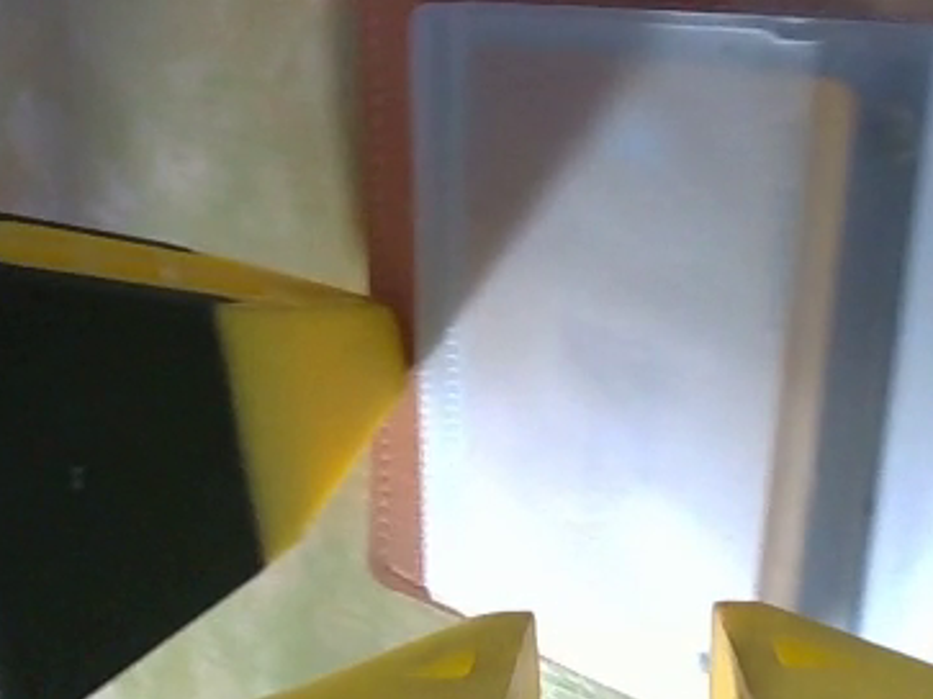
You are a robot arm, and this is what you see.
Prompt: Relative to my fingertips, how far to the side is the tan strip at column 813, row 343?
Response: To line the gripper up with the tan strip at column 813, row 343, it needs to move 2.5 cm to the right.

Prompt: Would moving the gripper 2 cm in its pointing direction leave it still before the tan strip at column 813, row 343? Reply YES or NO.
Response: YES

